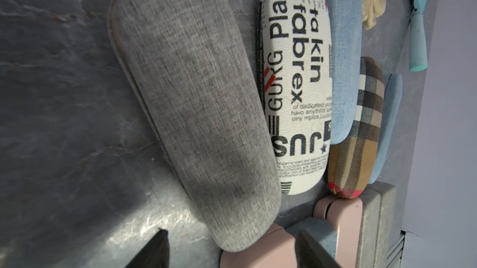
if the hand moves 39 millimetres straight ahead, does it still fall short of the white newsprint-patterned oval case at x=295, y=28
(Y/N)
Y
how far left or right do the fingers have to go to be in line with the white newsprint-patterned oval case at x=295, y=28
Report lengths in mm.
46 millimetres to the right
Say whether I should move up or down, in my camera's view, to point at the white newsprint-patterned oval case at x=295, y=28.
Up
